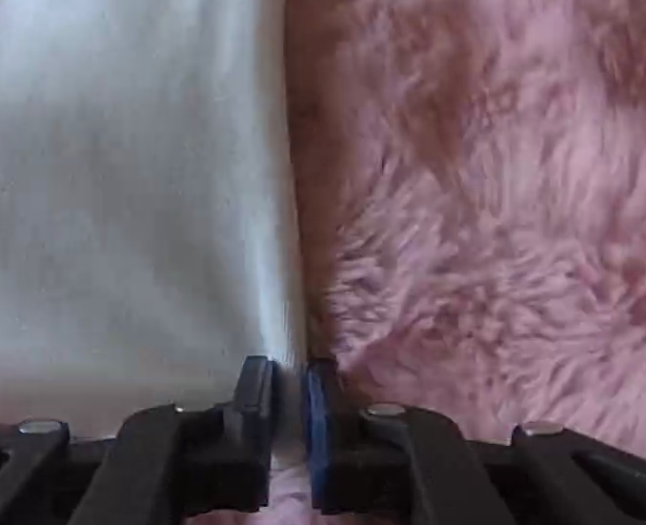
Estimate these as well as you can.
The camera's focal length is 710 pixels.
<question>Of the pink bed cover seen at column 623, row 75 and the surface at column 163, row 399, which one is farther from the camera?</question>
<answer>The pink bed cover seen at column 623, row 75.</answer>
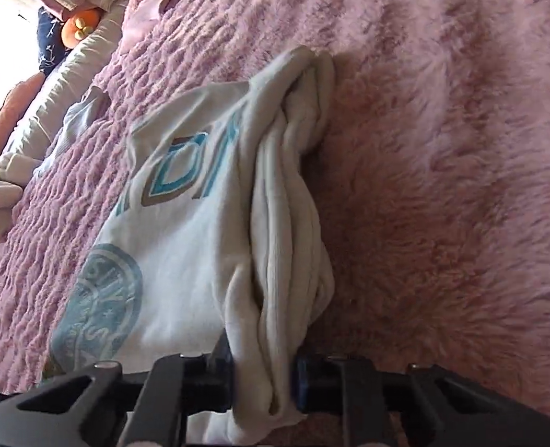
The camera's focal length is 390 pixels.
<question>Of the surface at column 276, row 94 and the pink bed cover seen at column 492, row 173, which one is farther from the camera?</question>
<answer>The surface at column 276, row 94.</answer>
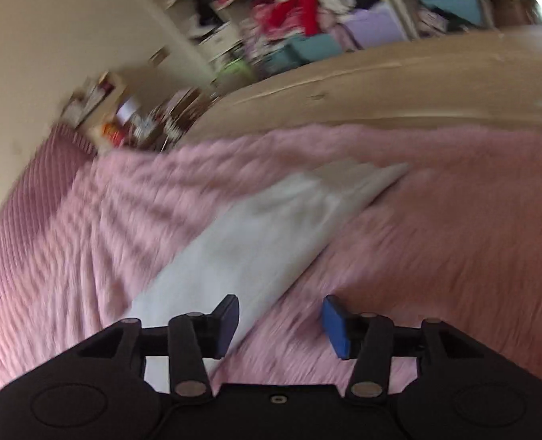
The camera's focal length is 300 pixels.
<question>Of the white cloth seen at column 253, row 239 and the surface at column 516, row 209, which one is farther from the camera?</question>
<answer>The white cloth seen at column 253, row 239.</answer>
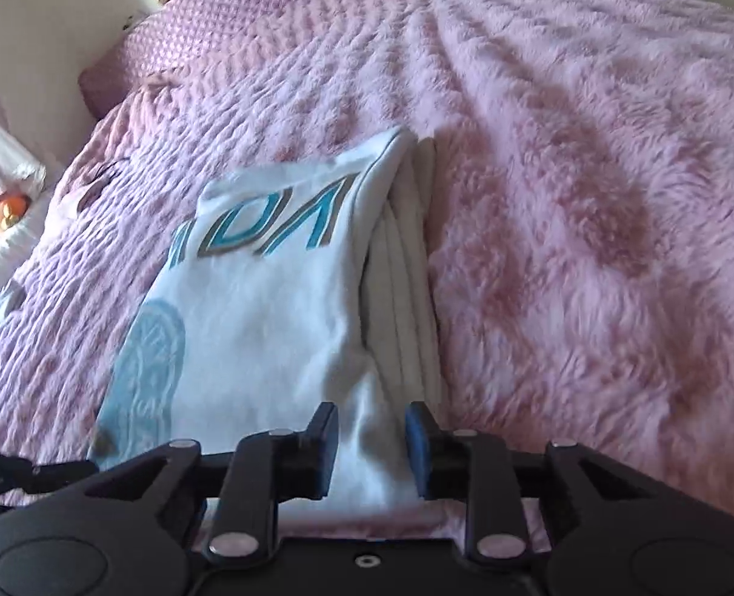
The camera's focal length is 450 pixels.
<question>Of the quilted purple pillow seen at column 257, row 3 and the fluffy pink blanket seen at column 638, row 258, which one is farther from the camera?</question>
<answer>The quilted purple pillow.</answer>
